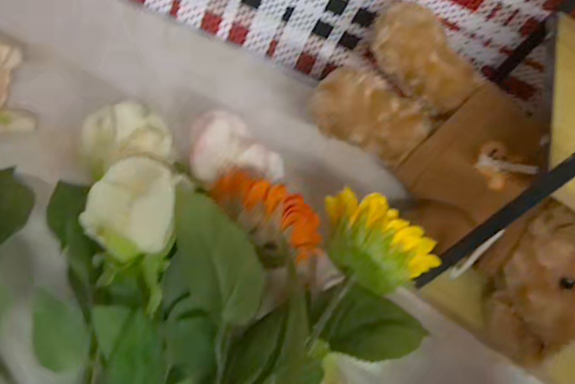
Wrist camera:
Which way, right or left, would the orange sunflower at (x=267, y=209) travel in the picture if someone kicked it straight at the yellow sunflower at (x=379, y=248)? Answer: right
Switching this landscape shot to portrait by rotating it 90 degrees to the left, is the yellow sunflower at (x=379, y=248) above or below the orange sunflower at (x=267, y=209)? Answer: above
